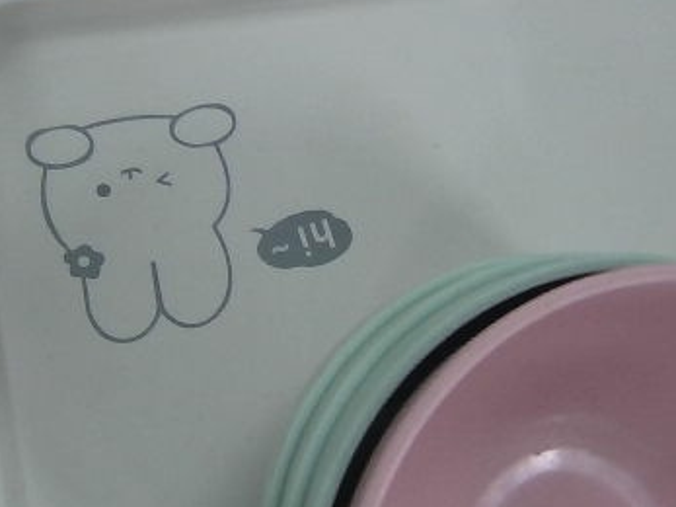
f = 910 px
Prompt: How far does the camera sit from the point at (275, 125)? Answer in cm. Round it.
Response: 26 cm

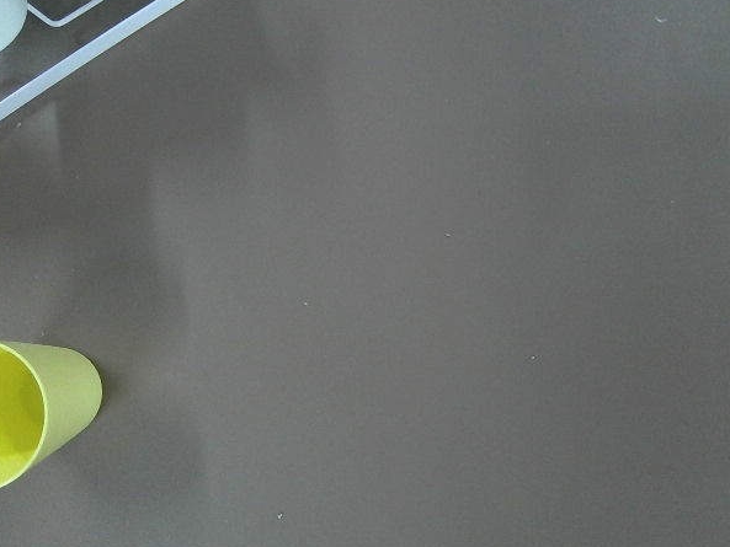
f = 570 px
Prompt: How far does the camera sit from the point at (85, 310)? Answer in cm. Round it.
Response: 36 cm

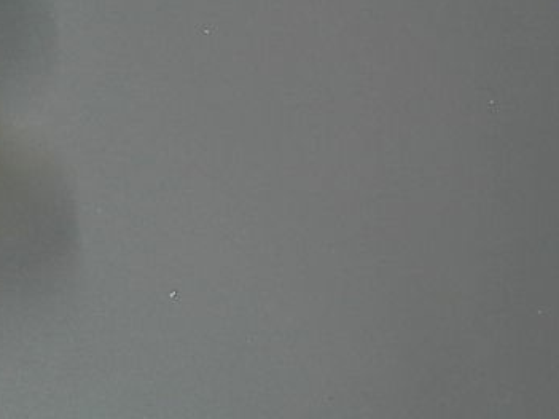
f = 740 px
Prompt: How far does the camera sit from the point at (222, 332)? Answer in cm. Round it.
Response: 37 cm

